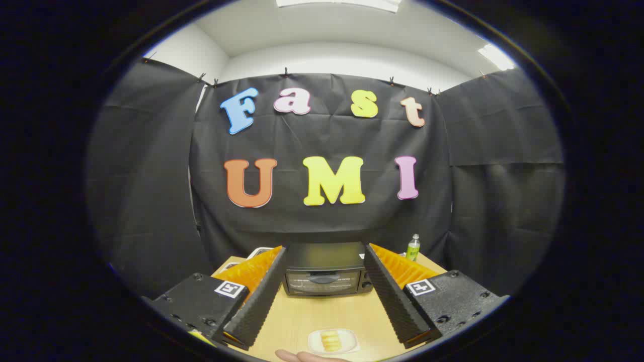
Q1. Which one's nearer, the surface at (x=401, y=238) or the black toaster oven at (x=324, y=268)? Tell me briefly.
A1. The black toaster oven at (x=324, y=268), it seems.

Q2. So how far away from us is the green bottle at (x=413, y=247) in this picture? (in millimetres) Tell me briefly.
A2. It's 645 millimetres away.

Q3. Can you tell how far the surface at (x=263, y=139) is from the camera? (in millimetres) Tell me briefly.
A3. Roughly 895 millimetres from the viewpoint.

Q4. I need to know which is nearer the camera, the surface at (x=413, y=93) or the surface at (x=264, y=132). Tell me briefly.
A4. The surface at (x=264, y=132).

Q5. ok so the surface at (x=226, y=87) and the surface at (x=367, y=302), which one is further away from the camera in this shot
Tell me briefly.
A5. The surface at (x=226, y=87) is more distant.

Q6. I'm wondering how far the surface at (x=226, y=87) is from the black toaster oven at (x=324, y=268). (in millimetres) Tell me briefly.
A6. They're about 1443 millimetres apart.

Q7. So how far away from us is the surface at (x=327, y=285) in this picture? (in millimetres) Tell me briefly.
A7. Maybe 478 millimetres.

